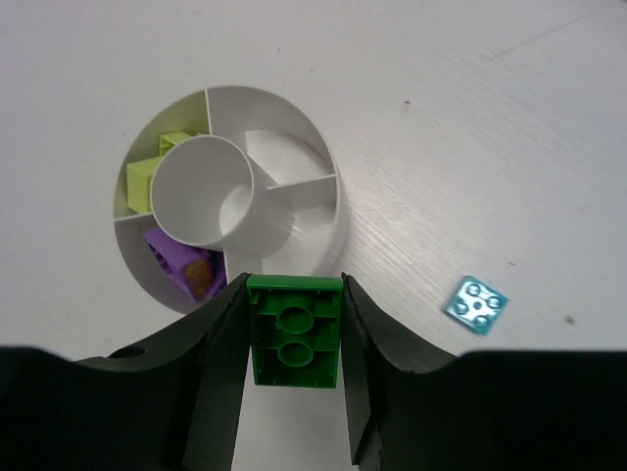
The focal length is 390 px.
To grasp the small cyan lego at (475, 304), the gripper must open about 3 cm.
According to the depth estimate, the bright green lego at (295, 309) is 14 cm from the camera.
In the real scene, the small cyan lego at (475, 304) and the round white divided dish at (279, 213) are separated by 15 cm, point to point.
